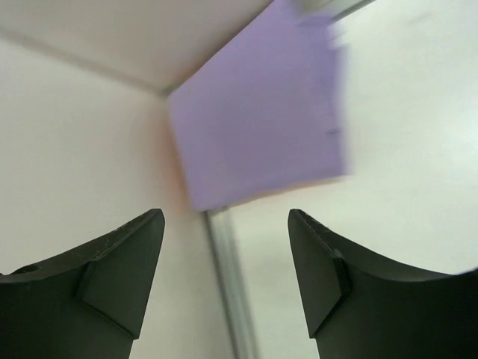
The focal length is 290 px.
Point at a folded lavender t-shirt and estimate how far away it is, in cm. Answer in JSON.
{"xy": [258, 105], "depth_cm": 39.4}
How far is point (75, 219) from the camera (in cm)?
37.4
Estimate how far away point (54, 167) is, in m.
0.371
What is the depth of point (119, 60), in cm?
42.7
